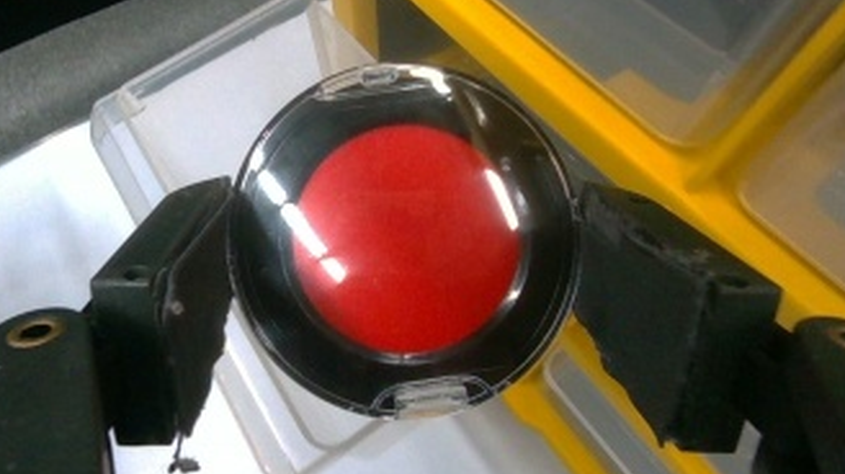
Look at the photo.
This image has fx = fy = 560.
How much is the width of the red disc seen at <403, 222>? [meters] The true width of the red disc seen at <403, 222> is 0.034 m.
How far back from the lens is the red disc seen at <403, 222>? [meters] The z-distance from the camera to the red disc seen at <403, 222> is 0.084 m.
